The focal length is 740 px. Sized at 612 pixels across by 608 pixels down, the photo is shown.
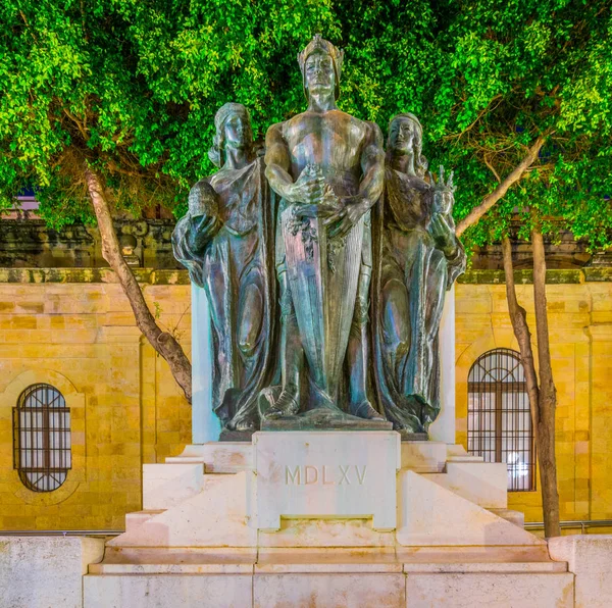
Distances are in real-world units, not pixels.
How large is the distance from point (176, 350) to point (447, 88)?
5.34m

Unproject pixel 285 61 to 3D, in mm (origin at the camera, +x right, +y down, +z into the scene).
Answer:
(-283, -3279, 10078)

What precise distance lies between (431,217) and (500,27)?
20.2 feet

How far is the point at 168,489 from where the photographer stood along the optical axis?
4.52m

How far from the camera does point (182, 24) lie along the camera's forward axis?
31.2 feet

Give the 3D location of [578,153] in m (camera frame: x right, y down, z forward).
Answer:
(4.12, -2.27, 11.25)

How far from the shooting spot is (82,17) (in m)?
9.59

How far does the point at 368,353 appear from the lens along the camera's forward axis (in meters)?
4.64

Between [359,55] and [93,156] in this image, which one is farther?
[93,156]

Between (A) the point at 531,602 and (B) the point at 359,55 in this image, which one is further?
(B) the point at 359,55

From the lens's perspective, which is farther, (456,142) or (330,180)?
(456,142)

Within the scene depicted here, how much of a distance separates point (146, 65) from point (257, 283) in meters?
5.98

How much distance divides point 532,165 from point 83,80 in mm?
6845

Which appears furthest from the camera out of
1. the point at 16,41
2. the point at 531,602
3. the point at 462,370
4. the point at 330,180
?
the point at 462,370

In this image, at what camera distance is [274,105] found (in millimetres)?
9945

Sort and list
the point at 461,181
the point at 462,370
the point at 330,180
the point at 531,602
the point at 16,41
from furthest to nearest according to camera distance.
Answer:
the point at 462,370 → the point at 461,181 → the point at 16,41 → the point at 330,180 → the point at 531,602

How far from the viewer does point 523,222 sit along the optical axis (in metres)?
16.1

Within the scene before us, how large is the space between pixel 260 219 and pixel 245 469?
1565mm

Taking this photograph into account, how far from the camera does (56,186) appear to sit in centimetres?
1270

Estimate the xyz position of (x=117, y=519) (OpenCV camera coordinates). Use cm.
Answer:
(-414, 474, 1636)

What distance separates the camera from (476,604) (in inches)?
148

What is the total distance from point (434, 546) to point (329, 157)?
2.37 metres

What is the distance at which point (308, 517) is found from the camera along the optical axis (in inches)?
155
